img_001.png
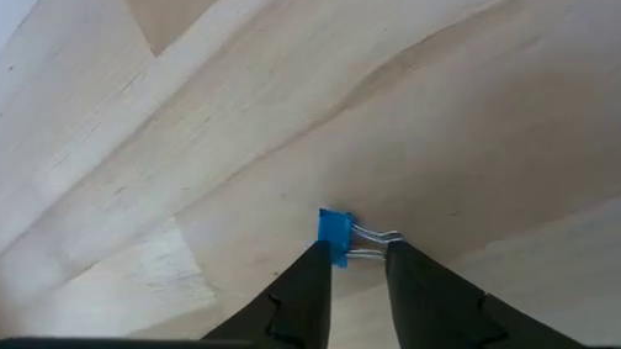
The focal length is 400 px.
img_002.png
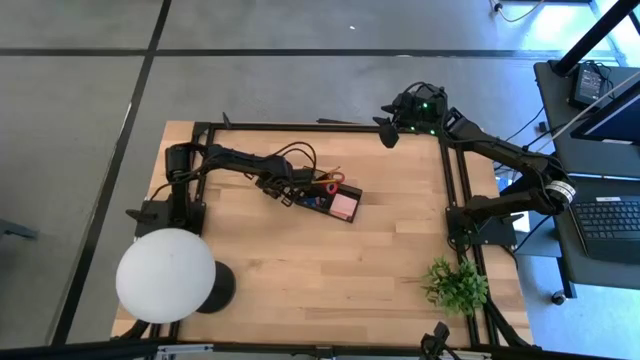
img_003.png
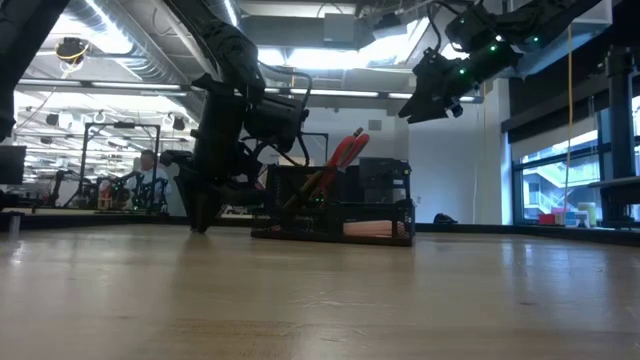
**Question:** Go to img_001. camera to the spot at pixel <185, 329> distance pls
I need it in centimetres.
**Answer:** about 14.5 cm

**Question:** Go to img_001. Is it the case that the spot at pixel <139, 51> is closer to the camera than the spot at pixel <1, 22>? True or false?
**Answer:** true

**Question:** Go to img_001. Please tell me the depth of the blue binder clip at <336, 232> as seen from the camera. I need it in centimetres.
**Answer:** about 11.2 cm

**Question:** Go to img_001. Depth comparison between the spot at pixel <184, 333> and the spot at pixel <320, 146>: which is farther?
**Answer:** the spot at pixel <184, 333>

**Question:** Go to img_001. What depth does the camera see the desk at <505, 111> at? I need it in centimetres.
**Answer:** about 9.3 cm

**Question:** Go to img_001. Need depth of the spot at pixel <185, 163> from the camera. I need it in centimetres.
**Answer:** about 13.2 cm

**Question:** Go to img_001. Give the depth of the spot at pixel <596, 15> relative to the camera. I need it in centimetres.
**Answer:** about 8.3 cm

